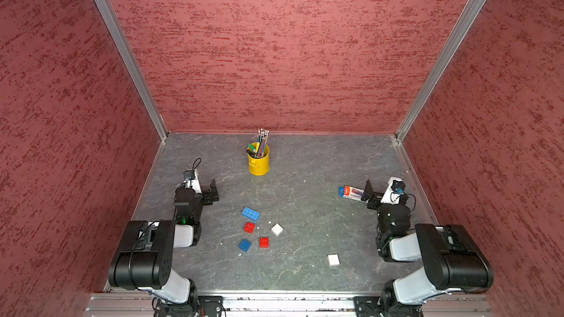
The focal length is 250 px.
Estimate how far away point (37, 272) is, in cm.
59.5
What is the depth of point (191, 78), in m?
1.027
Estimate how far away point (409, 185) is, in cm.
106.0
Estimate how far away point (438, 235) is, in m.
0.507
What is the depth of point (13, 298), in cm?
54.0
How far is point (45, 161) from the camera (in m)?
0.613
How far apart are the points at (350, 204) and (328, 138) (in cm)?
37.3
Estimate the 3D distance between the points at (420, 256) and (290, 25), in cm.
79.2
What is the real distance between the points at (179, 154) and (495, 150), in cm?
117.8
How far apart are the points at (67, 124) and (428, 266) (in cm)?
94.5
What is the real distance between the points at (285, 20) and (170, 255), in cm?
79.2
